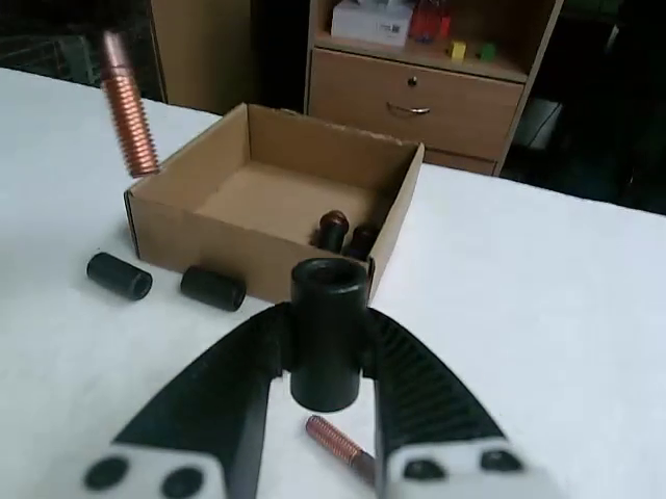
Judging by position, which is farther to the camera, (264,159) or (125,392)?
(264,159)

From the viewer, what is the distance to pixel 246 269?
0.275 meters

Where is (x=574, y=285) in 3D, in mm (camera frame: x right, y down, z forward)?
(161, 25, 325)

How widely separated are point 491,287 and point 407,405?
0.238 meters

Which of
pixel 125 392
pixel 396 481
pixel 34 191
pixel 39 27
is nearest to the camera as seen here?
pixel 396 481

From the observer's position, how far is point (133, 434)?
0.083m

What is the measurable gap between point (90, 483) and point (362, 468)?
0.151 meters

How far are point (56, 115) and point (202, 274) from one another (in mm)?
285

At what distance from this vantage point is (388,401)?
9.3 cm

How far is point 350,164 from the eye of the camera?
396 mm

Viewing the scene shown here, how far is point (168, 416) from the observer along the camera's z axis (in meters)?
0.088

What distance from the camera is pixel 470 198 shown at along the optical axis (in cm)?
40.2

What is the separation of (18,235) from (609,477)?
368 mm

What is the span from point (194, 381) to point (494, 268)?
26.8 centimetres

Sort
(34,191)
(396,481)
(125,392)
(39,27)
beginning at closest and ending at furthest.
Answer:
1. (396,481)
2. (39,27)
3. (125,392)
4. (34,191)

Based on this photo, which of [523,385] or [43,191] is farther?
[43,191]

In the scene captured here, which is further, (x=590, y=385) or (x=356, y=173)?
(x=356, y=173)

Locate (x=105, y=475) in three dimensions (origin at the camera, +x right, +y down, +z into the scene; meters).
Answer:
(-0.036, 0.035, 0.072)

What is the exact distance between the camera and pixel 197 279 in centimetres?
27.6

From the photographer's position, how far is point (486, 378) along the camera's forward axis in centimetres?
25.7

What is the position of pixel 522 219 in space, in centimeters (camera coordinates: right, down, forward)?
(14.7, -2.4, 38.3)

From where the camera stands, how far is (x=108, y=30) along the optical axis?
0.430 ft

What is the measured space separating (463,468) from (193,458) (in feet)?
0.142
